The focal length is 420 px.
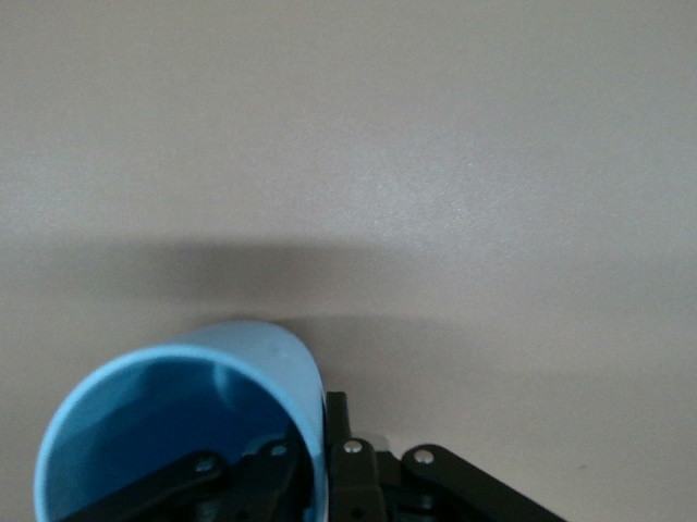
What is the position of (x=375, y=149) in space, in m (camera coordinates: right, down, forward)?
(0.012, -0.055, 0.206)

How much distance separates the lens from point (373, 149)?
0.675 feet

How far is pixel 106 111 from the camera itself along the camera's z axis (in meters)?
0.202

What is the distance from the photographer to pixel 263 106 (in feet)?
0.667

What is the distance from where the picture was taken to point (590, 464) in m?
0.219

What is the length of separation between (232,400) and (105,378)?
0.087 meters

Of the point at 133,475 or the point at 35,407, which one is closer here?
the point at 133,475

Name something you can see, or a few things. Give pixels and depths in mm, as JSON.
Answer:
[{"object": "cup", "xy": [185, 435], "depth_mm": 180}]

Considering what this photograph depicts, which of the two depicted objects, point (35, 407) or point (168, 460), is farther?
point (35, 407)

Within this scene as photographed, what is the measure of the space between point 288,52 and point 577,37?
141 mm

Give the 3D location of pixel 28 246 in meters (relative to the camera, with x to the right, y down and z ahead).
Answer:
(-0.160, -0.008, 0.207)

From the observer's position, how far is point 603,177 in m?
0.208

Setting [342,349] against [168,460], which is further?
[342,349]

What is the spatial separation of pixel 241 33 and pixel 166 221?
0.321 feet

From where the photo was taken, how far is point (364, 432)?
0.216 metres

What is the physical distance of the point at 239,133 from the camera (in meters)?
0.204

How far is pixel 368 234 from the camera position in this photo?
0.685 ft

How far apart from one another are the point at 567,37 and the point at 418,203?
108 millimetres
